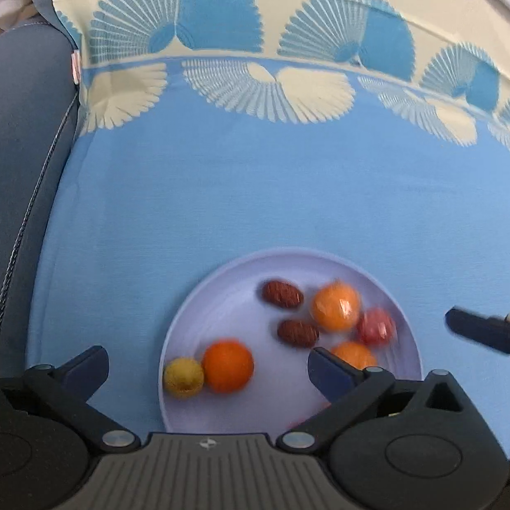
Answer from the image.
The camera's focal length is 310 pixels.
### Suppose the wrapped red fruit located at [377, 326] gets nudged to the left in the picture; would it end up more centred?
Yes.

### Suppose the image is mirrored across its horizontal midline. Is the wrapped red fruit located at [377, 326] then left or right of centre?
Right.

